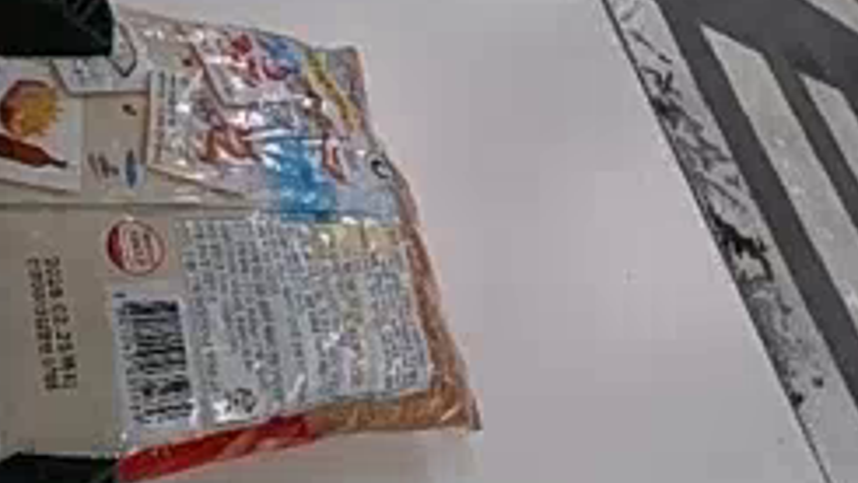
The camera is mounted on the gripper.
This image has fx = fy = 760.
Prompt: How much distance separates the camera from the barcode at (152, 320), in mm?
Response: The camera is 202mm from the barcode at (152, 320).

